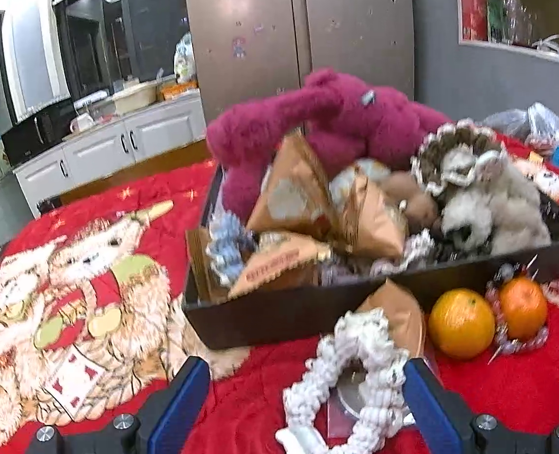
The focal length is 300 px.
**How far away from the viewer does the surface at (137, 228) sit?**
12.1 in or so.

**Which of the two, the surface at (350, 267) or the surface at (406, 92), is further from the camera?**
The surface at (406, 92) is more distant.

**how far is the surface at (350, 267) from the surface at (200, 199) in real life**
8.7 in

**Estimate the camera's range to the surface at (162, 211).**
Around 13.1 in.

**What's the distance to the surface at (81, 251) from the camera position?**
The surface at (81, 251) sits about 11.4 in away.

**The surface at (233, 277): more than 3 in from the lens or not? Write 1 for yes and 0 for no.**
1

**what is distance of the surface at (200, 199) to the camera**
Roughly 13.3 in.

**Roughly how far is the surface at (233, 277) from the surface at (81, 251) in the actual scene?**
My estimate is 9.5 in.

